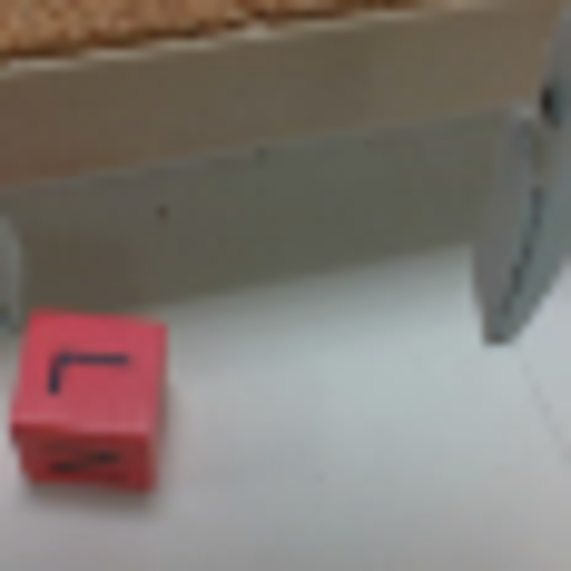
(1) Where along the depth axis is point (536, 34), counting from the camera in millimeters?
Solution: 253 mm
(2) Quick one: depth of point (369, 24) in millimeters?
Solution: 234 mm
(3) Which is nearer in depth, point (103, 546) or point (54, 280)?
Solution: point (103, 546)
(4) What distance separates point (447, 54) from the camera in millimeters?
Solution: 249 mm
(5) Pick the farther one: point (270, 241) or point (83, 398).
Solution: point (270, 241)
(6) Find the distance between point (369, 24) and point (270, 241). [millimeters]
Solution: 105 mm
(7) Quick check: how far is point (103, 546) from point (54, 280) in millimeters?
Solution: 84 mm
